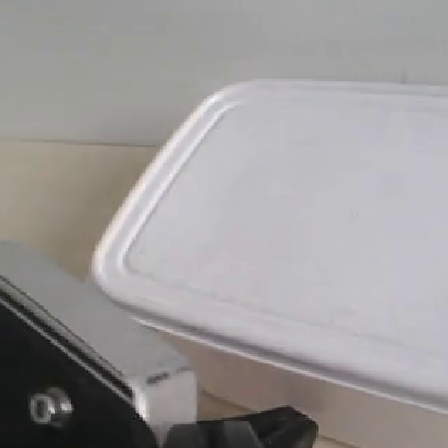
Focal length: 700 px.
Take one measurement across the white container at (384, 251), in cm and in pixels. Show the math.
Actual size ≈ 15.1 cm
Opposite edges: (360, 446), (392, 87)
Apparent size = √((392 − 360)² + (446 − 87)²) = 360 px
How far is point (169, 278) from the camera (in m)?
0.269
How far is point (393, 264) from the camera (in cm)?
24.5
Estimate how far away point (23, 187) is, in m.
0.434
